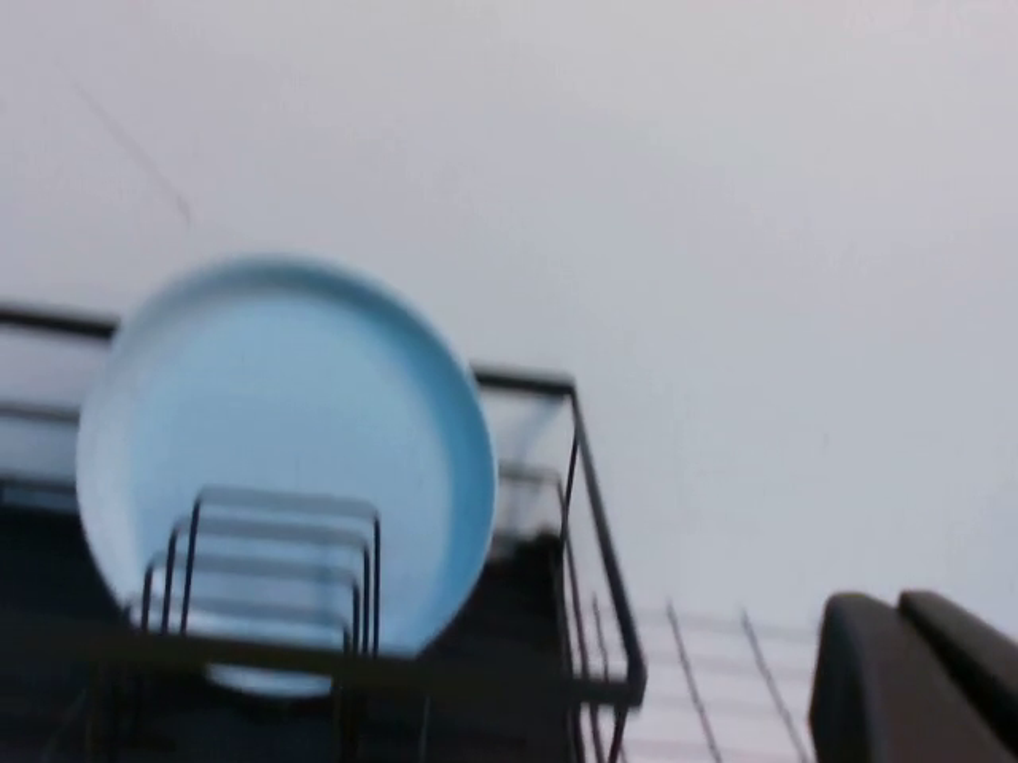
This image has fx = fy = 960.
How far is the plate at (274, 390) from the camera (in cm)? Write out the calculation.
Physical size ≈ 19.6 cm
Edges: (80, 429), (494, 472)
Apparent size = √((494 − 80)² + (472 − 429)²) = 416 px
Depth = focal length × physical size / apparent size = 960 × 19.6 / 416 = 45.2 cm
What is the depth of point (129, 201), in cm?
51.0
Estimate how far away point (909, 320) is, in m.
0.55
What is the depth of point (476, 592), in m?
0.55
